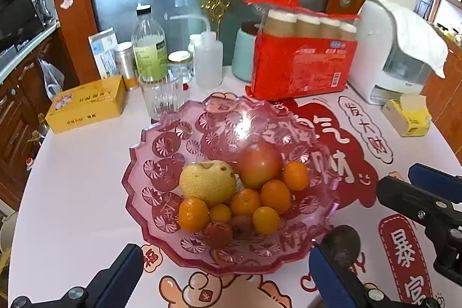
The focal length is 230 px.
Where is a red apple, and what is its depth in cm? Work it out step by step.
Location: (259, 165)
Edge pixels: (240, 176), (277, 154)
Span in pixels = sqrt((277 - 240)^2 + (176 - 154)^2) = 43 px
Physical span ≈ 5.8 cm
Depth = focal length * physical span / span in pixels = 230 * 5.8 / 43 = 31.0 cm
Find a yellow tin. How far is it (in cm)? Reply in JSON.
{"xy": [88, 109], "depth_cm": 38.3}
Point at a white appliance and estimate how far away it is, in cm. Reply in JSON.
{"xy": [393, 56], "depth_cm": 34.5}
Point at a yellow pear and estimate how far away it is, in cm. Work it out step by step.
Location: (207, 182)
Edge pixels: (179, 185), (236, 182)
Span in pixels = sqrt((236 - 179)^2 + (185 - 182)^2) = 57 px
Physical span ≈ 7.3 cm
Depth = focal length * physical span / span in pixels = 230 * 7.3 / 57 = 29.5 cm
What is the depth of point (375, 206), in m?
0.328
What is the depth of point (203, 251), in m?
0.232
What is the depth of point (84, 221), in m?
0.296
